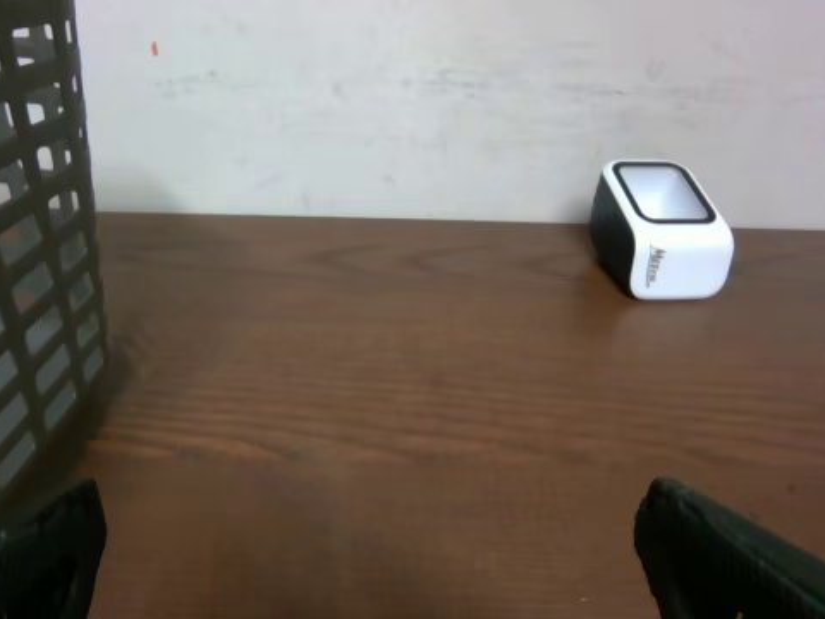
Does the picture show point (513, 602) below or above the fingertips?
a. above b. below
b.

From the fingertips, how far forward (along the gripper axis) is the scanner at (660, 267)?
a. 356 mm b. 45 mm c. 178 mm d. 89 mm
a.

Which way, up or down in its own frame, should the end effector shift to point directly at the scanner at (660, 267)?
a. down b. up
a.

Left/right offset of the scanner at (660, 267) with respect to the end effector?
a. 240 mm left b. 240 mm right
b.

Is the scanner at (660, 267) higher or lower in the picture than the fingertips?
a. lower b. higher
b.

